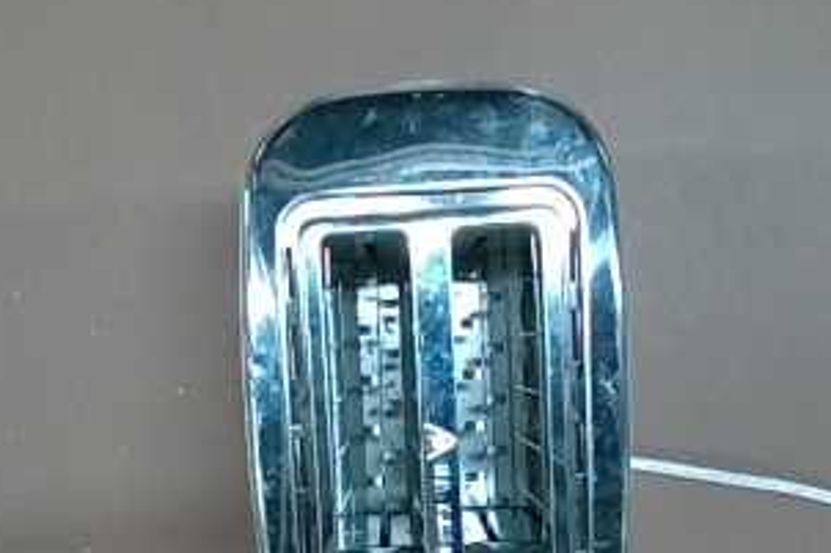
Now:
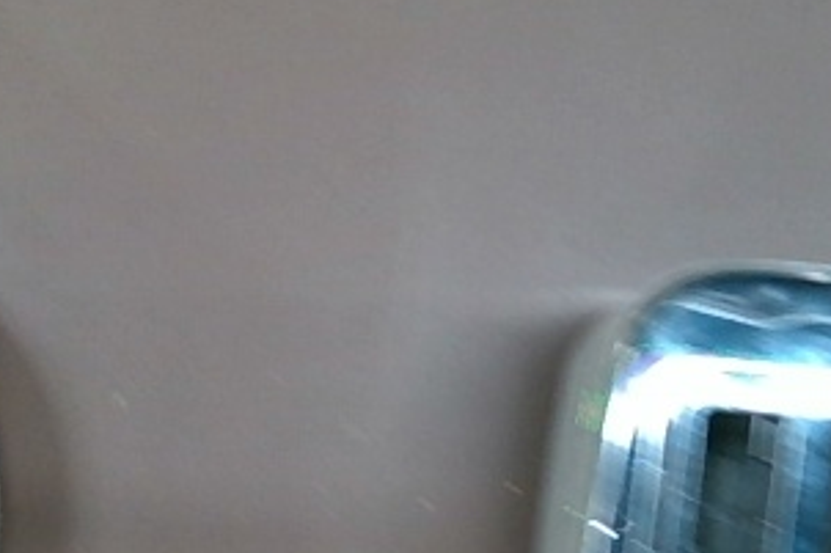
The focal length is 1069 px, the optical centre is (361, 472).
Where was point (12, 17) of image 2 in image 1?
out of view
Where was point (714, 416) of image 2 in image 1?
[331, 241]
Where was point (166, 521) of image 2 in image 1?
out of view
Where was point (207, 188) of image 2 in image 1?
out of view
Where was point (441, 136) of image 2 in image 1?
[129, 29]
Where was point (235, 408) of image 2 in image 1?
out of view
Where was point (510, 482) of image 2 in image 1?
hidden
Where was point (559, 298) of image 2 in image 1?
hidden
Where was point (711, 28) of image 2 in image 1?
out of view
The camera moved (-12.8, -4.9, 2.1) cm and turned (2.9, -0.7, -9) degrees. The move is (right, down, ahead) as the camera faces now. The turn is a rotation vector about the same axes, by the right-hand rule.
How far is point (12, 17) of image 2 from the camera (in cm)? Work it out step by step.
Same point in image 1: out of view, so can't triangulate
Depth ≈ 59.0 cm
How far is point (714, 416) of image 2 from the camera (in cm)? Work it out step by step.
Same point in image 1: (331, 241)
Lens distortion: small
Corrected for the turn = (331, 241) rotated by (-2.9, 0.7, 9) degrees = (376, 296)
Parallax in x = 376 − 714 = -338 px
Pixels from centre = 376 − 361 = 15 px
Depth = (focal length × move right − pixels from centre × move ahead) / parallax = (1069 × (-12.8) − 15 × 2.1) / (-338) = (-13683.2 − 31.5) / (-338) = -13714.7 / (-338) = 40.6 cm
